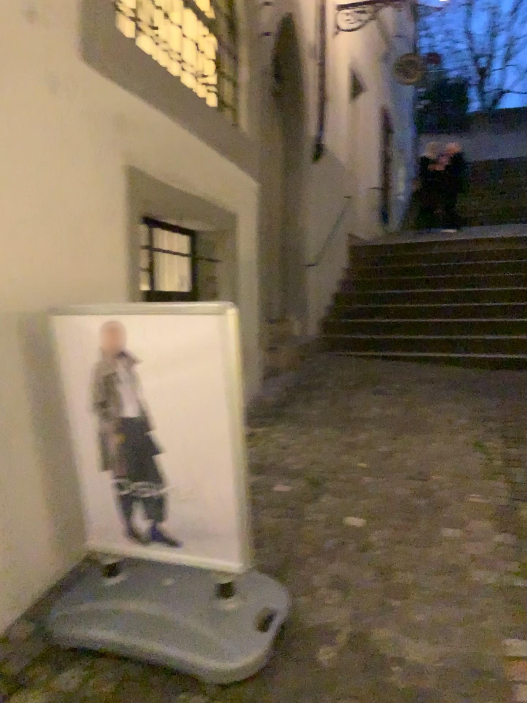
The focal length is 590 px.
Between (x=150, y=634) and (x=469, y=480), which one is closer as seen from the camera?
(x=150, y=634)

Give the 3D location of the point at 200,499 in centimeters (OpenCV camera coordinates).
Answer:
(-20, 51, 193)

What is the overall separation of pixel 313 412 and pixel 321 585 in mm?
2219

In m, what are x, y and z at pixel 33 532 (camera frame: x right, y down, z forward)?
(-0.83, 0.68, 2.13)

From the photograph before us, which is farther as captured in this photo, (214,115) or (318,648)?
(214,115)

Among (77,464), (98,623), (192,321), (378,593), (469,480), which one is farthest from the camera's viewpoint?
(469,480)

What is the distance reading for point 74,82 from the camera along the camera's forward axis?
2332 mm

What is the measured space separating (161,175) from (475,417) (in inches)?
106

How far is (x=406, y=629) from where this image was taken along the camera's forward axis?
197 cm

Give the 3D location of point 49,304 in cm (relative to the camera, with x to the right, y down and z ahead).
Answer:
(-80, -15, 222)

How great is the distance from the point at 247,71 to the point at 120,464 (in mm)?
3646

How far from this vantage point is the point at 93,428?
2.06 metres

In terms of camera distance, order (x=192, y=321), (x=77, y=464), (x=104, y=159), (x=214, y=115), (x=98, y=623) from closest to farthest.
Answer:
(x=192, y=321) < (x=98, y=623) < (x=77, y=464) < (x=104, y=159) < (x=214, y=115)

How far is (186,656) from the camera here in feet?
5.83

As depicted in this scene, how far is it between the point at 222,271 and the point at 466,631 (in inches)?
118

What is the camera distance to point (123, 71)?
270cm

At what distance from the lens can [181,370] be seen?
1.84m

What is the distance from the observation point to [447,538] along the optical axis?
2.55m

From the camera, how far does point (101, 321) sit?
74.4 inches

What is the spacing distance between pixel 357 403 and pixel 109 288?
98.1 inches

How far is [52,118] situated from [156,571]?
5.58ft

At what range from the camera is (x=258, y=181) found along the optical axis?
4.84m

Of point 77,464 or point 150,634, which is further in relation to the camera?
point 77,464
